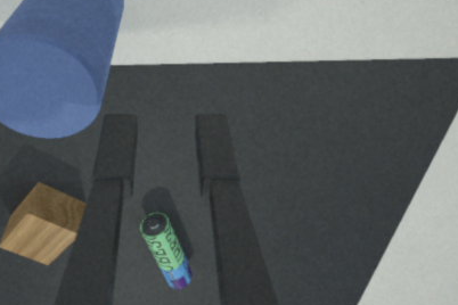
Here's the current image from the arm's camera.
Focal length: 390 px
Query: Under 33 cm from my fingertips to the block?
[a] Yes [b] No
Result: a
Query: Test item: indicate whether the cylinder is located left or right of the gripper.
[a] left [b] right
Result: a
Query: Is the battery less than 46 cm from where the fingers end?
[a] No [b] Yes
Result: b
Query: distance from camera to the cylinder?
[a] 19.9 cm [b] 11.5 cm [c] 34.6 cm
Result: b
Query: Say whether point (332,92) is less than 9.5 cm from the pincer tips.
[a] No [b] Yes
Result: a
